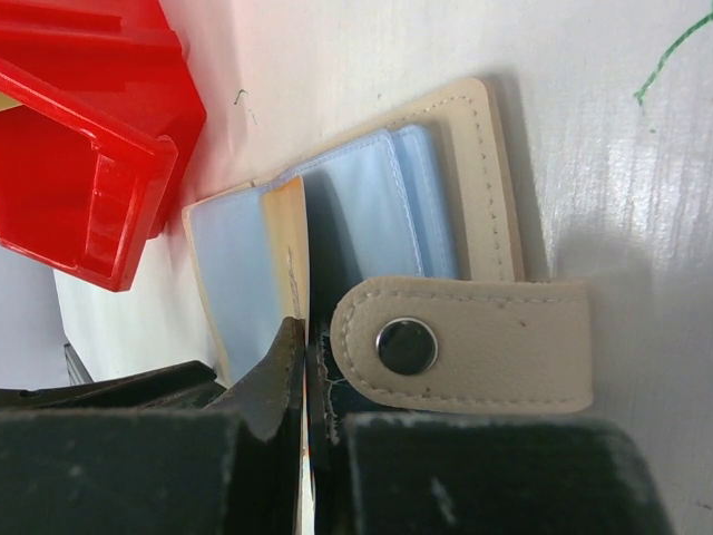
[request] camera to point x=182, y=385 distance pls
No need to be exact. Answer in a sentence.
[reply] The z-distance from the camera to point x=182, y=385 is 22 cm.
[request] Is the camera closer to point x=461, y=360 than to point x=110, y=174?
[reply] Yes
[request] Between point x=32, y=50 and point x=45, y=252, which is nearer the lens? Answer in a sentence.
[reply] Between point x=45, y=252 and point x=32, y=50, the lens is nearest to point x=32, y=50.
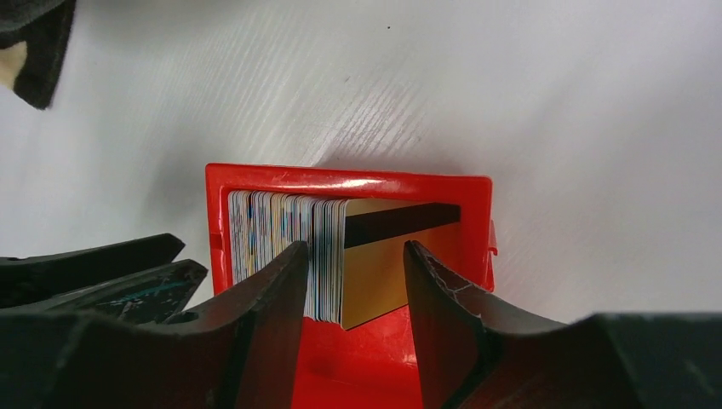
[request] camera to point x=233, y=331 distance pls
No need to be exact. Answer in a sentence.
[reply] The z-distance from the camera to point x=233, y=331 is 6 cm.
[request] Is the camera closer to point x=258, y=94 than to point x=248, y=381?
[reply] No
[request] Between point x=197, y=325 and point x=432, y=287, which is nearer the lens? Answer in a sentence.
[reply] Between point x=432, y=287 and point x=197, y=325, the lens is nearest to point x=197, y=325.
